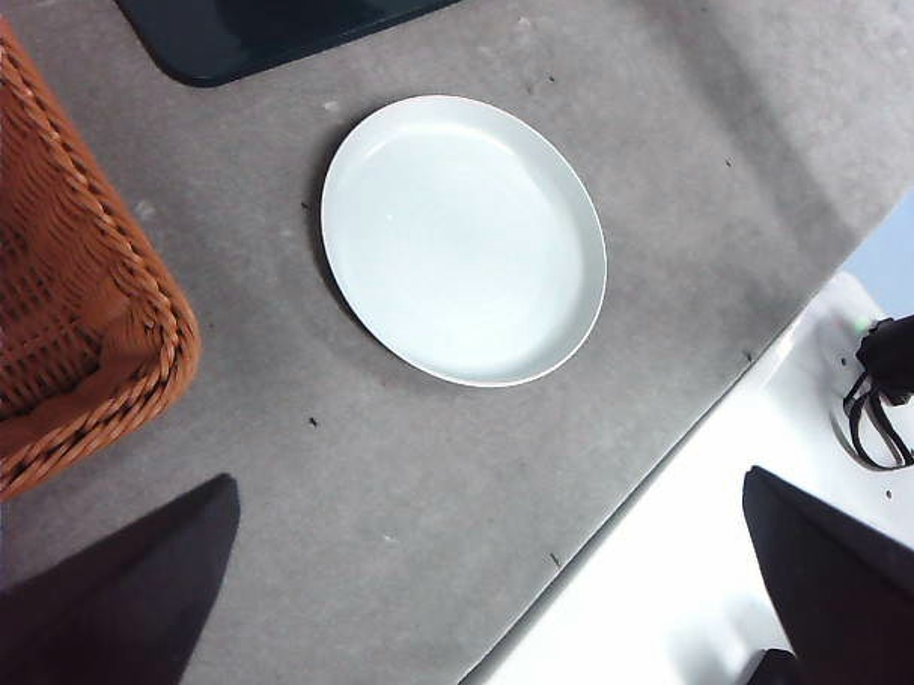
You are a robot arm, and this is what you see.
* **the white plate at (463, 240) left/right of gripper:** left
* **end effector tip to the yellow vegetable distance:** no yellow vegetable in this image
